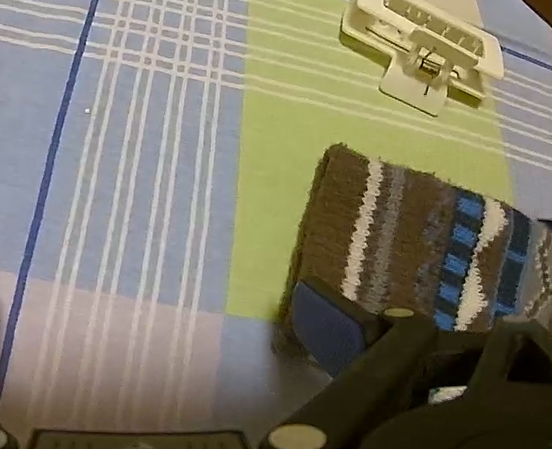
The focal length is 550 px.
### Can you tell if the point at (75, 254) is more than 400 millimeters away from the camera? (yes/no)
No.

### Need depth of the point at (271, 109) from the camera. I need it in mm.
231

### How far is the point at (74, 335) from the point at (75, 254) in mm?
29

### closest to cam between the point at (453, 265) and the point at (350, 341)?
point at (350, 341)

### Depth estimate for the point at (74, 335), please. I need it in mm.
174

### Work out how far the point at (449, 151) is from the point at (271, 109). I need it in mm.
93

